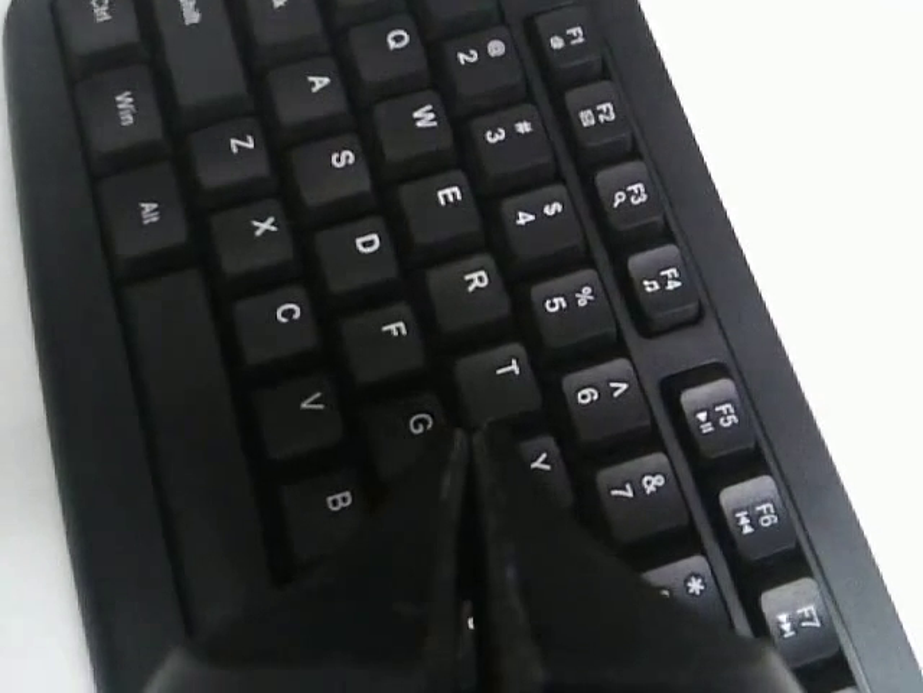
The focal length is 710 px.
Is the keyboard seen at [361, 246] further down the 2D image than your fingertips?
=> No.
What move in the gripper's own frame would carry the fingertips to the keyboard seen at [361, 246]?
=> Move the gripper 22 mm to the left, 36 mm up and 42 mm forward.
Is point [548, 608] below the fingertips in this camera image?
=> Yes.
